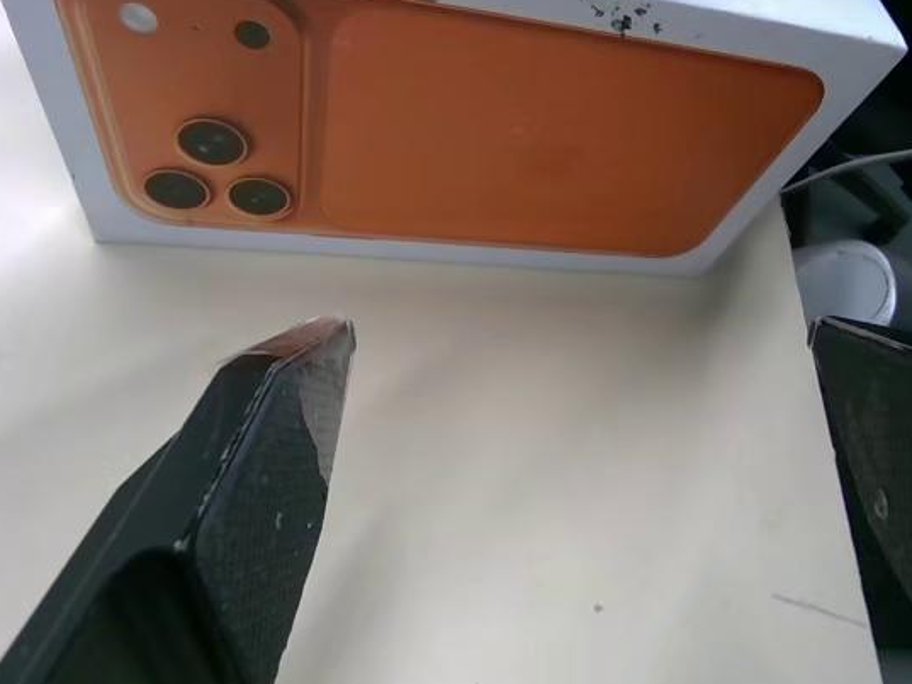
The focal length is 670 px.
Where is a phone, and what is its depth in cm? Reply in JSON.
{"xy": [265, 102], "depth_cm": 13.8}
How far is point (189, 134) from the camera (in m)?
0.143
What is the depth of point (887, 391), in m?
0.082
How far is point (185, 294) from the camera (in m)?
0.169
